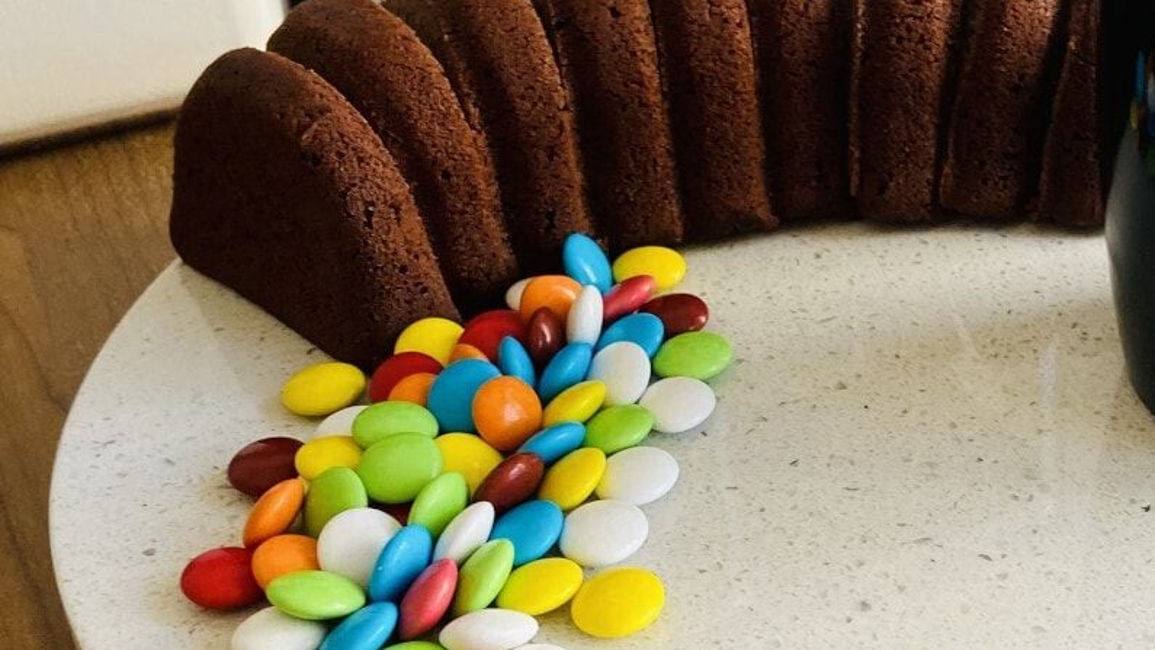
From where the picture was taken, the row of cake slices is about 0.493 m away.
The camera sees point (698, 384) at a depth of 0.461 m.
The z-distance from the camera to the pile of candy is 0.425 m.
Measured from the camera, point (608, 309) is 0.480 m away.
